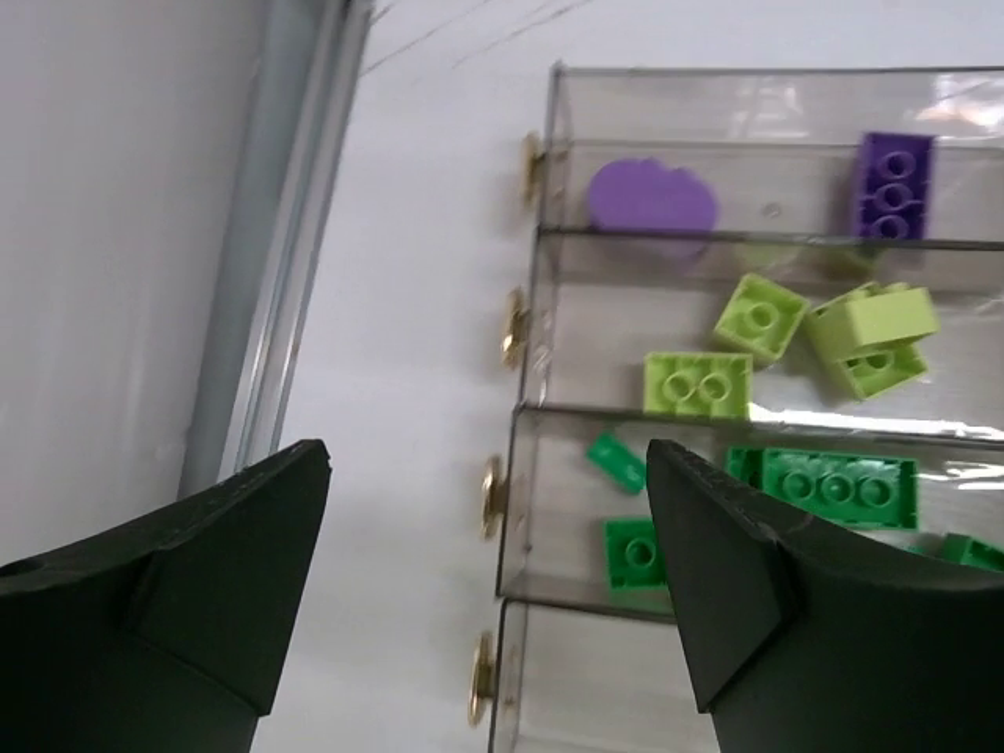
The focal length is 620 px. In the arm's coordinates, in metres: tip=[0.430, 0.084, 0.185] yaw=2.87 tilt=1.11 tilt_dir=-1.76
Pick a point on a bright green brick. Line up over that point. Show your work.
Bright green brick: pixel (706, 385)
Going straight down, the gripper lands at: (550, 487)
Gap right in the picture ≈ 0.077 m
Gap up in the picture ≈ 0.045 m
Picture right, in the arm's axes = (cos(yaw), sin(yaw)) = (cos(2.87), sin(2.87)) = (-0.963, 0.268)
Picture up, in the arm's axes = (-sin(yaw), cos(yaw)) = (-0.268, -0.963)
Move = gap right * picture right + gap up * picture up = 0.077 * (-0.963, 0.268) + 0.045 * (-0.268, -0.963) = (-0.086, -0.023) m
Target = tip + move = (0.430, 0.084) + (-0.086, -0.023) = (0.344, 0.061) m
Length of the move = sqrt((-0.086)^2 + (-0.023)^2) = 0.089 m
Lined up before moving (within 0.02 m)? 0.089 >= 0.02, so no
